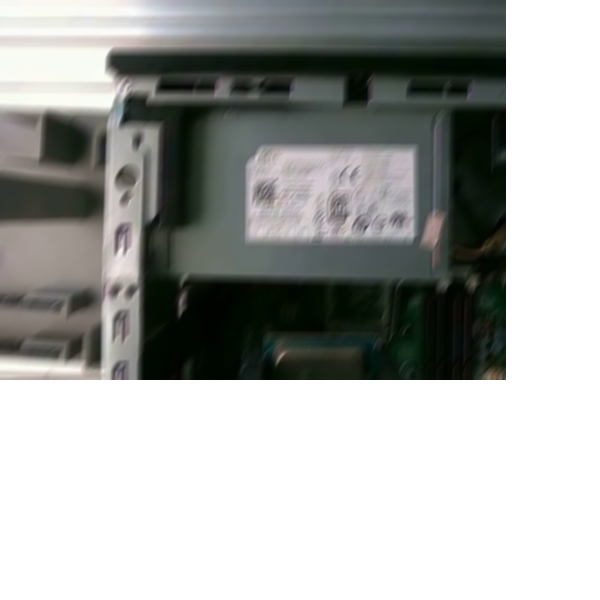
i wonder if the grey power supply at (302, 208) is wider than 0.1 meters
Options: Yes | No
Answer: No
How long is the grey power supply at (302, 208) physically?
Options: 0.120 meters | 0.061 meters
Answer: 0.120 meters
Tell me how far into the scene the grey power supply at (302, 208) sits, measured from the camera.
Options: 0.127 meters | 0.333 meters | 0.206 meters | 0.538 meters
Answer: 0.206 meters
